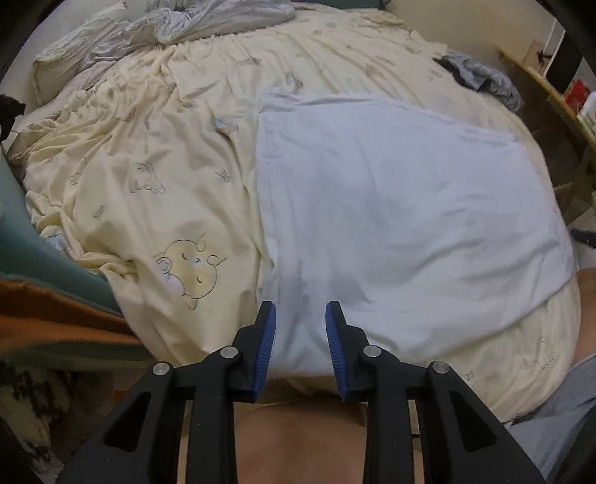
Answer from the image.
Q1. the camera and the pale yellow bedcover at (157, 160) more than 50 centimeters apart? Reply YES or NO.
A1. NO

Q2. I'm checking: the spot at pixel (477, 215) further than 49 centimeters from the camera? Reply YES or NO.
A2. NO

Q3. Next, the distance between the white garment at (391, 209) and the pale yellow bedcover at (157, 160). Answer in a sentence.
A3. The Euclidean distance from the white garment at (391, 209) to the pale yellow bedcover at (157, 160) measures 31.3 centimeters.

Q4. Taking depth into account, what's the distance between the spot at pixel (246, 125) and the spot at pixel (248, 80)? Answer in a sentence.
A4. The vector from the spot at pixel (246, 125) to the spot at pixel (248, 80) has a length of 20.7 centimeters.

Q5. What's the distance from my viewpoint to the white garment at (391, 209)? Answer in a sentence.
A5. The z-distance from the camera to the white garment at (391, 209) is 27.0 centimeters.

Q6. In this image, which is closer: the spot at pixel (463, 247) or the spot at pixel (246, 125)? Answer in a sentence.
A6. Comparing the spot at pixel (463, 247) with the spot at pixel (246, 125), the nearer to the camera is the spot at pixel (463, 247).

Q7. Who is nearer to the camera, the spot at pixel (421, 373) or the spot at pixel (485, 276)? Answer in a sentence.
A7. Checking the spot at pixel (421, 373) against the spot at pixel (485, 276), the one with less depth is the spot at pixel (421, 373).

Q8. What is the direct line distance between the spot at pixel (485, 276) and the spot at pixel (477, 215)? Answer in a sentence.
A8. The spot at pixel (485, 276) and the spot at pixel (477, 215) are 11.0 centimeters apart.

